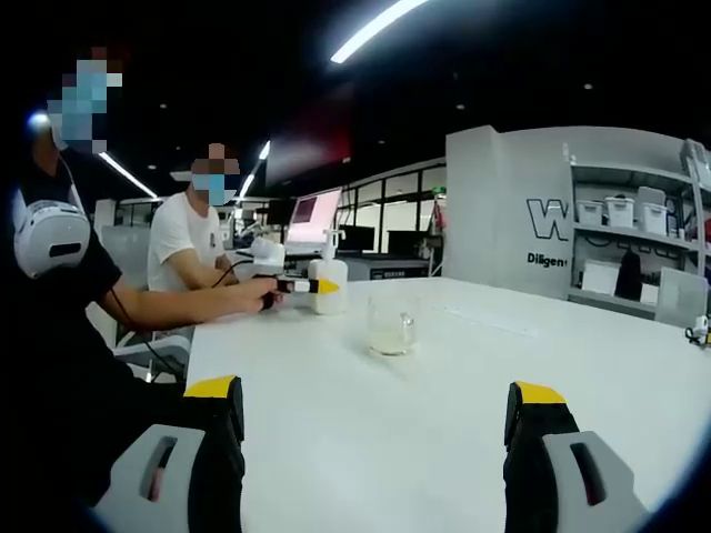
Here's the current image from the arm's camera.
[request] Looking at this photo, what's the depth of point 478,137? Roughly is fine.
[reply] 239 cm
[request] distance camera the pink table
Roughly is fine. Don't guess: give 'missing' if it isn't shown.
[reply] missing
